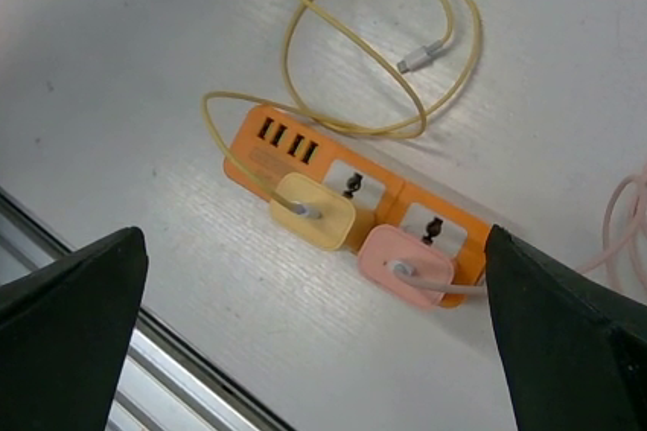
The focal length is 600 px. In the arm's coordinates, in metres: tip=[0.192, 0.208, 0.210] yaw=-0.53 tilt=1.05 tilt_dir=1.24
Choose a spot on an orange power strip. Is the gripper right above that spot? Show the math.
Orange power strip: pixel (276, 145)
Spot straight below the gripper: (418, 246)
Gap right in the image ≈ -0.091 m
Gap up in the image ≈ 0.059 m
Image right, in the arm's axes = (cos(yaw), sin(yaw)) = (cos(-0.53), sin(-0.53)) = (0.863, -0.506)
Image up, in the arm's axes = (-sin(yaw), cos(yaw)) = (0.506, 0.863)
Move = gap right × image right + gap up × image up = -0.091 × (0.863, -0.506) + 0.059 × (0.506, 0.863) = (-0.049, 0.097) m
New position = tip + move = (0.192, 0.208) + (-0.049, 0.097) = (0.143, 0.305) m
Length of the move = √((-0.049)² + 0.097²) = 0.109 m
Lined up (within 0.02 m)? 0.109 ≥ 0.02, so no
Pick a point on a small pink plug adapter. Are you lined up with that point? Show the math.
Small pink plug adapter: pixel (390, 247)
Spot straight below the gripper: (418, 246)
Gap right in the image ≈ -0.013 m
Gap up in the image ≈ 0.000 m
Image right, in the arm's axes = (cos(yaw), sin(yaw)) = (cos(-0.53), sin(-0.53)) = (0.863, -0.506)
Image up, in the arm's axes = (-sin(yaw), cos(yaw)) = (0.506, 0.863)
Move = gap right × image right + gap up × image up = -0.013 × (0.863, -0.506) + 0.000 × (0.506, 0.863) = (-0.011, 0.007) m
New position = tip + move = (0.192, 0.208) + (-0.011, 0.007) = (0.181, 0.215) m
Length of the move = √((-0.011)² + 0.007²) = 0.013 m
Lined up (within 0.02 m)? 0.013 < 0.02, so yes
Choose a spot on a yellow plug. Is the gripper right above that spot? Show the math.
Yellow plug: pixel (337, 224)
Spot straight below the gripper: (418, 246)
Gap right in the image ≈ -0.039 m
Gap up in the image ≈ 0.011 m
Image right, in the arm's axes = (cos(yaw), sin(yaw)) = (cos(-0.53), sin(-0.53)) = (0.863, -0.506)
Image up, in the arm's axes = (-sin(yaw), cos(yaw)) = (0.506, 0.863)
Move = gap right × image right + gap up × image up = -0.039 × (0.863, -0.506) + 0.011 × (0.506, 0.863) = (-0.028, 0.029) m
New position = tip + move = (0.192, 0.208) + (-0.028, 0.029) = (0.164, 0.237) m
Length of the move = √((-0.028)² + 0.029²) = 0.040 m
Lined up (within 0.02 m)? 0.040 ≥ 0.02, so no
